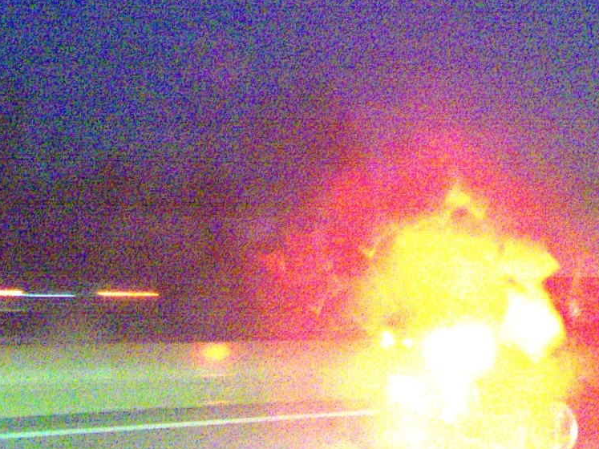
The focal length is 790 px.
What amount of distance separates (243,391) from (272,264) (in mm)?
878

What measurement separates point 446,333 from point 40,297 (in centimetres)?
3498

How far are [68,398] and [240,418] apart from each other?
16.1 feet

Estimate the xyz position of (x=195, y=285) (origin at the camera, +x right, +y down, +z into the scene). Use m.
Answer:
(-0.70, 0.42, 5.73)

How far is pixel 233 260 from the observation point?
18.6ft

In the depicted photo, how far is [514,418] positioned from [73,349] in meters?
5.78

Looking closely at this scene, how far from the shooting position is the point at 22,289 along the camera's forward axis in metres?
38.2

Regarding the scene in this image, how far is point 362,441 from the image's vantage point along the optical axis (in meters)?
5.74

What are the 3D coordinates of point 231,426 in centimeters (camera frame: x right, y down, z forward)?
(-45, 133, 548)

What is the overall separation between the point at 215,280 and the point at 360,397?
4.42 ft

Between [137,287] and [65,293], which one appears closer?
[65,293]

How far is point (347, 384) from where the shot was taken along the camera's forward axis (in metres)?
5.86

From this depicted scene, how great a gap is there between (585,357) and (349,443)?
7.55ft

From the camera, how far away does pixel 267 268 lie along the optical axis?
5.72 m

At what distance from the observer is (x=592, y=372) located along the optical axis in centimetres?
646

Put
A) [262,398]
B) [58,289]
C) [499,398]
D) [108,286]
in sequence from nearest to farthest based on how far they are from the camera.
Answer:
[262,398]
[499,398]
[58,289]
[108,286]

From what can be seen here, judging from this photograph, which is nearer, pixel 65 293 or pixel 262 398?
pixel 262 398

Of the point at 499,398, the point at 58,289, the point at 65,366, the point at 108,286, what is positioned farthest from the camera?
the point at 108,286

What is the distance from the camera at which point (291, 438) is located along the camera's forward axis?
5552 millimetres

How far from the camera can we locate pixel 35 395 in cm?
961

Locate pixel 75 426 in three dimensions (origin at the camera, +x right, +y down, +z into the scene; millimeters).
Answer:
(-2317, 2060, 8726)

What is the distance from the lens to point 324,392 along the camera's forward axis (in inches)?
227
